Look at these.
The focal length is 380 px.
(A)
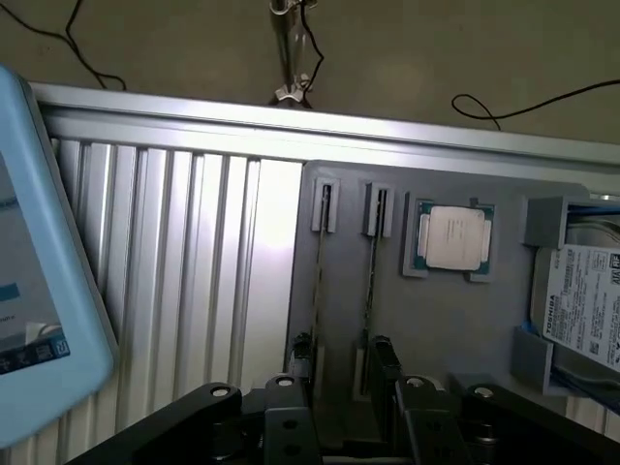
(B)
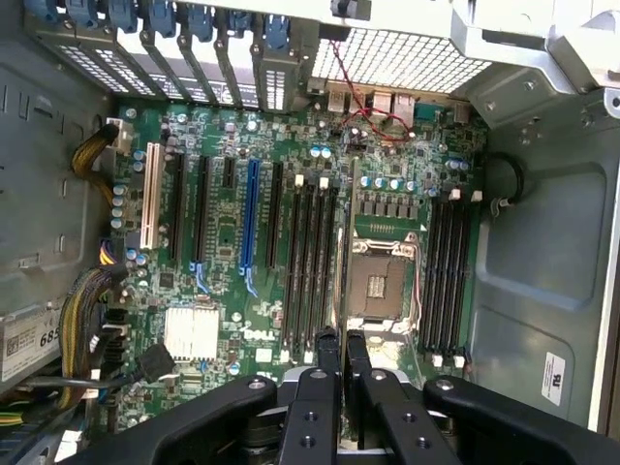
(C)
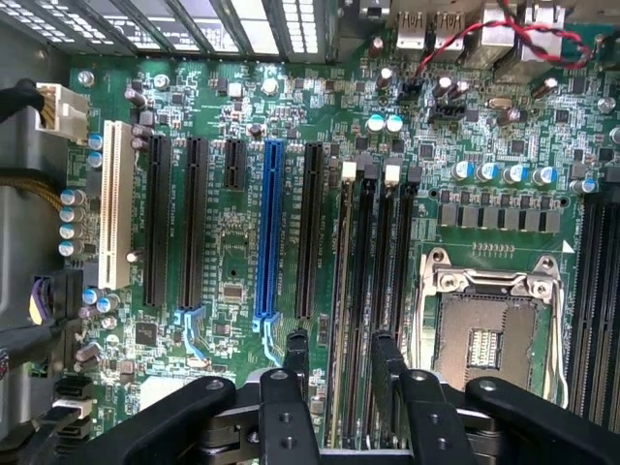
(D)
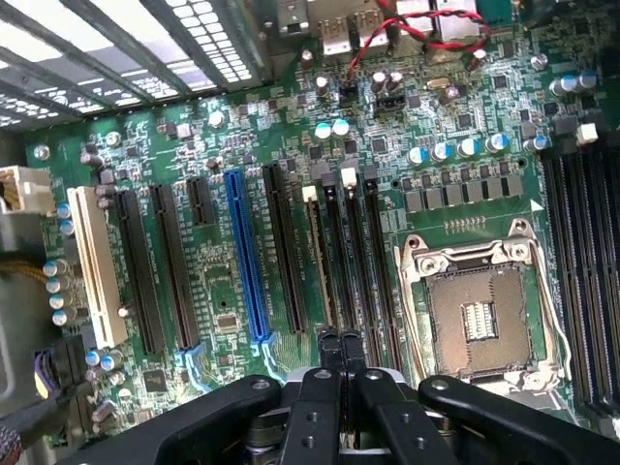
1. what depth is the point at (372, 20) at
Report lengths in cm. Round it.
18
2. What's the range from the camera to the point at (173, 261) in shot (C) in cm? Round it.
21
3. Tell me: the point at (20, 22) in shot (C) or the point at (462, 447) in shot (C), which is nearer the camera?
point at (462, 447) in shot (C)
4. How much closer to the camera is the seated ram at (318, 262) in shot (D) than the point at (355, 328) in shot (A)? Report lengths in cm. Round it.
6
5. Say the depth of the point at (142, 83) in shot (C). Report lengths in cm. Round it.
20
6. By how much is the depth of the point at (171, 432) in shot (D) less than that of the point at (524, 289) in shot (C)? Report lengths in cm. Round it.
12
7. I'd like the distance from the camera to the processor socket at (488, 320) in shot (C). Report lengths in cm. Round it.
20
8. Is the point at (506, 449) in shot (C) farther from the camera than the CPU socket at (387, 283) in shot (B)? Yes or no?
No
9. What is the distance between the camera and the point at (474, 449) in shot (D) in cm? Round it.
9
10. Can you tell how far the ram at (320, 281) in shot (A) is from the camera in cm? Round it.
26
